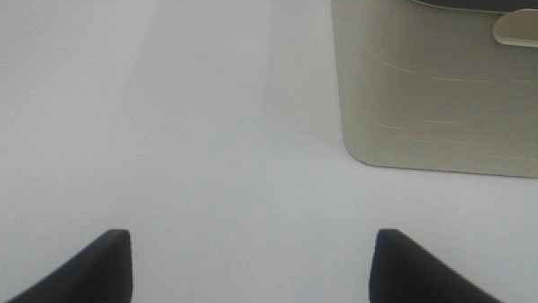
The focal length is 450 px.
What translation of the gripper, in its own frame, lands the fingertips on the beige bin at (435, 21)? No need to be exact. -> right by 12 cm, up by 4 cm, forward by 20 cm
